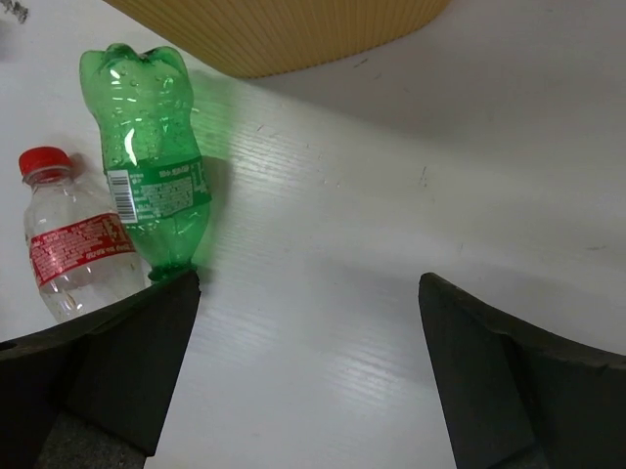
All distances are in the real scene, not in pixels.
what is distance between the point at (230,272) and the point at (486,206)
18.3 cm

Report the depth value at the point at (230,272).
27.8 cm

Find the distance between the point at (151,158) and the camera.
21.6 cm

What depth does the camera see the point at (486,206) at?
25.4 cm

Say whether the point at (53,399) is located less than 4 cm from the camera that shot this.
no

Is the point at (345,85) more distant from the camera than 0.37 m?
no

